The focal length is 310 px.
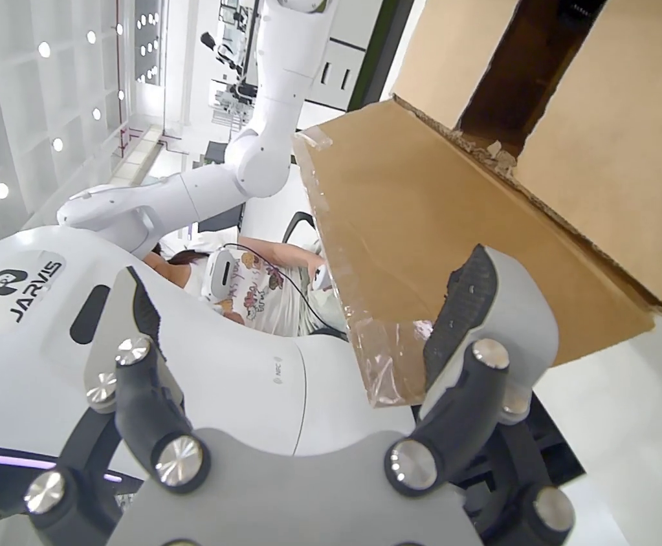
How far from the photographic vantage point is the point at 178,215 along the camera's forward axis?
0.493 meters

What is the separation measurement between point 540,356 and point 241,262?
2.967ft

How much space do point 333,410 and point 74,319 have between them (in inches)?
12.12

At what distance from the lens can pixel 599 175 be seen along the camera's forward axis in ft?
0.470

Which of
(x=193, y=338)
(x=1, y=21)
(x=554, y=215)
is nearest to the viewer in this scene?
(x=554, y=215)

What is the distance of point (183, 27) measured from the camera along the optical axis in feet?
16.380

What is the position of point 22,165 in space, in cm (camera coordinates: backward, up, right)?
(-400.4, 159.3, -463.0)

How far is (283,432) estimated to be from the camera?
1.207 ft

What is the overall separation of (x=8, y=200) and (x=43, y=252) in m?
5.878

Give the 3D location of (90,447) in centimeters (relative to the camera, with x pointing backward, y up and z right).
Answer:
(-6.9, -4.2, -5.7)

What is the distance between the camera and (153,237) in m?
0.504

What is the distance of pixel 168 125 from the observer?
19.753 feet

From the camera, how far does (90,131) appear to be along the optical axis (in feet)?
16.996

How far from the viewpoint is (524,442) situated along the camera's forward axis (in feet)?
0.265

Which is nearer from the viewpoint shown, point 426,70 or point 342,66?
point 426,70

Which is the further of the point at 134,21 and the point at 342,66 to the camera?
the point at 134,21

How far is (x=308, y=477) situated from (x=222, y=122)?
6905 millimetres

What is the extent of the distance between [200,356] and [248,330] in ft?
0.331

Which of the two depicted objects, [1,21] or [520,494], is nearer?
[520,494]

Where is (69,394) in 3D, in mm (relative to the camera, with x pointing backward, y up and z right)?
(-242, -103, -219)

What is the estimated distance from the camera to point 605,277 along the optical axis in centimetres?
14.6

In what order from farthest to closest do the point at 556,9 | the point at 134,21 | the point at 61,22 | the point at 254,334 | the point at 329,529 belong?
1. the point at 134,21
2. the point at 61,22
3. the point at 254,334
4. the point at 556,9
5. the point at 329,529

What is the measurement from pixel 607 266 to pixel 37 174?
21.372 ft
